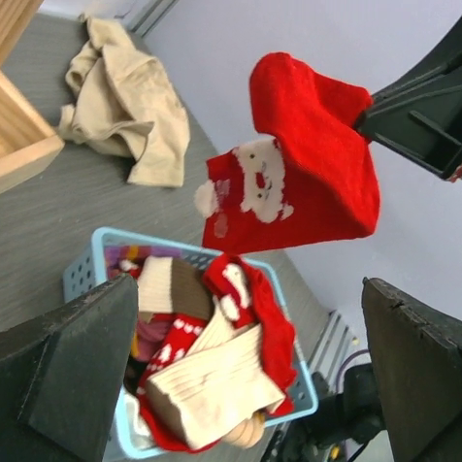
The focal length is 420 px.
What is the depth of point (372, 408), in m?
0.542
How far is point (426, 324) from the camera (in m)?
0.095
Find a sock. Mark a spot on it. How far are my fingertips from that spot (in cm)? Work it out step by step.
Where the fingertips would meet: at (248, 282), depth: about 14.9 cm
Sock: at (287, 195), depth: about 23.1 cm
Ahead = object depth - fingertip depth = 23.1 - 14.9 = 8.2 cm
Right of the fingertips: about 2.0 cm
Down from the fingertips: about -3.8 cm
Straight-line distance = sqrt(ahead^2 + right^2 + down^2) = sqrt(8.2^2 + 2.0^2 + (-3.8)^2) = 9.3 cm
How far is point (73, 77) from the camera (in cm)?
60.2
